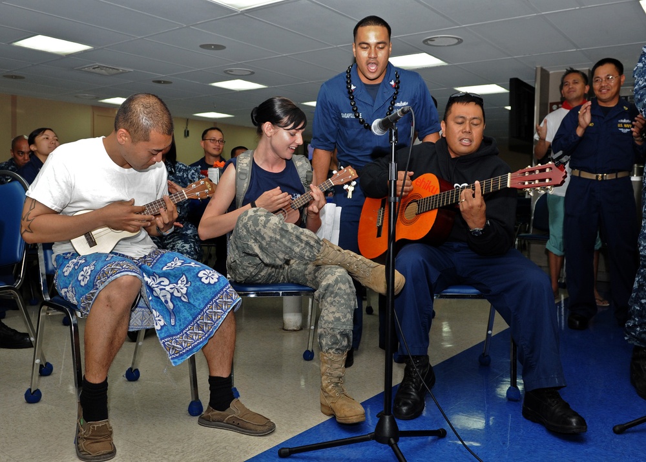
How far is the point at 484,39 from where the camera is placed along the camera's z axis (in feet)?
20.6

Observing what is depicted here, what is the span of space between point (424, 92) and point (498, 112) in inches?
384

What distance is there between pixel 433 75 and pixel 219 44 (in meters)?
3.29

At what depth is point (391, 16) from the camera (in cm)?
546

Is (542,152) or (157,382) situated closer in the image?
(157,382)

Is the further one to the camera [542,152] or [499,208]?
[542,152]

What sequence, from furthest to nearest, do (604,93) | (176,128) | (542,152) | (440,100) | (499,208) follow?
(176,128)
(440,100)
(542,152)
(604,93)
(499,208)

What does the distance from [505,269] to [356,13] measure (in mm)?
3948

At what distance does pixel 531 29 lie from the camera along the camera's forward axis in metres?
5.82

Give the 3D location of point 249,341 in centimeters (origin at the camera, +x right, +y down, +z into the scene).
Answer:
(-43, 64, 317)

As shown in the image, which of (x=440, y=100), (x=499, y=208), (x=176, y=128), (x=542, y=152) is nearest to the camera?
(x=499, y=208)

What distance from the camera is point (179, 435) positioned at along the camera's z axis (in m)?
1.90

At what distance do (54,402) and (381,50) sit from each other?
2.08 m

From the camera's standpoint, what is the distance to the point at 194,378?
6.90ft

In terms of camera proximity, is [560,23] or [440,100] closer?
[560,23]

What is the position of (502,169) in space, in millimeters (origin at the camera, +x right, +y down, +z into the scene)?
(751, -256, 2285)

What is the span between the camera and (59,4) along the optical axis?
525 centimetres

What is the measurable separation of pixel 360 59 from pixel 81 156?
1.34 m

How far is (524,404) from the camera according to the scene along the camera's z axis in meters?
2.07

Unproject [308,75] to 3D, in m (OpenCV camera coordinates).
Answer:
(-0.22, -2.34, 8.23)

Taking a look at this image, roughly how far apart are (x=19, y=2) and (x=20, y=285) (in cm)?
408

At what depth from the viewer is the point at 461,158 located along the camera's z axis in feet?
7.82

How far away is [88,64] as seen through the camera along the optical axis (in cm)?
781
